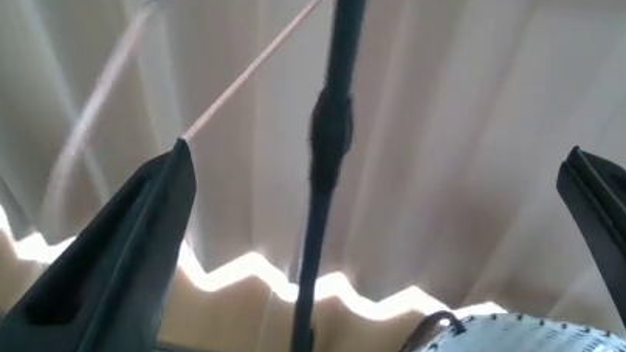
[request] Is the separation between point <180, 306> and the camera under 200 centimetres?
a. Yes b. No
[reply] a. Yes
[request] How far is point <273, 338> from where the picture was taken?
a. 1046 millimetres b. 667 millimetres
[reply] a. 1046 millimetres
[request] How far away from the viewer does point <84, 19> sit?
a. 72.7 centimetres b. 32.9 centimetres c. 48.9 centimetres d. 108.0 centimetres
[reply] a. 72.7 centimetres
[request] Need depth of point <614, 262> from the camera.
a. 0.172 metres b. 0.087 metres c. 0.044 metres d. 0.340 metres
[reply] a. 0.172 metres
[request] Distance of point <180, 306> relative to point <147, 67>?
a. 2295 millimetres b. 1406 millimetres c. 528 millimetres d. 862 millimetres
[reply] c. 528 millimetres
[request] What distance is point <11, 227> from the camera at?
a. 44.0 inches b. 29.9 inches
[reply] a. 44.0 inches
